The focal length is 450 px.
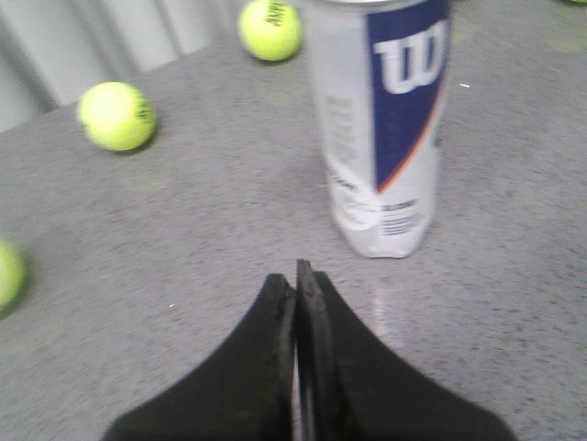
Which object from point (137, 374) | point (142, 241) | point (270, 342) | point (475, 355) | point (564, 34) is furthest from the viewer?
point (564, 34)

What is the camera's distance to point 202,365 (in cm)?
7.4

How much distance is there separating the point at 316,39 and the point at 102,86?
31.6 cm

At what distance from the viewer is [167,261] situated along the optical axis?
0.384 m

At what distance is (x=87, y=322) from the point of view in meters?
0.359

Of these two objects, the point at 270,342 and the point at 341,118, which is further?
the point at 341,118

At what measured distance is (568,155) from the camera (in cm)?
37.7

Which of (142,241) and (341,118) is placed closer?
(341,118)

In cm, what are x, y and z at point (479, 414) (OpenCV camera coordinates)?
(2.4, 2.8, 6.0)

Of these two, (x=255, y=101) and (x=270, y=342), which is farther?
(x=255, y=101)

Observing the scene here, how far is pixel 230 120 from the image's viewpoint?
492 mm

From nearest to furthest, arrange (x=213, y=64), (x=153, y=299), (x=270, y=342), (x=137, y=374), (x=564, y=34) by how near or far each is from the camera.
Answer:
1. (x=270, y=342)
2. (x=137, y=374)
3. (x=153, y=299)
4. (x=564, y=34)
5. (x=213, y=64)

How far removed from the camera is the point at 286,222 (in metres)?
0.387

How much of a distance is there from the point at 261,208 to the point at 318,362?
1.055 feet

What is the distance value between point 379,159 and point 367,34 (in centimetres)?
7.7

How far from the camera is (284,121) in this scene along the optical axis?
0.474 m

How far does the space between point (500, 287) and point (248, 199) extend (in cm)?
21.8

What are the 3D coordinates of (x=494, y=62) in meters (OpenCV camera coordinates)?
(0.208, -0.142, 0.470)

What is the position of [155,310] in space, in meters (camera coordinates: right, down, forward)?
(-0.109, 0.086, 0.355)

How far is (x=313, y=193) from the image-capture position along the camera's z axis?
0.403 m

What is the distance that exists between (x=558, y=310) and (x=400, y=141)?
0.167 metres

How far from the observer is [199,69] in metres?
0.566

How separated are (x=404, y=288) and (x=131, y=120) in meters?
0.304
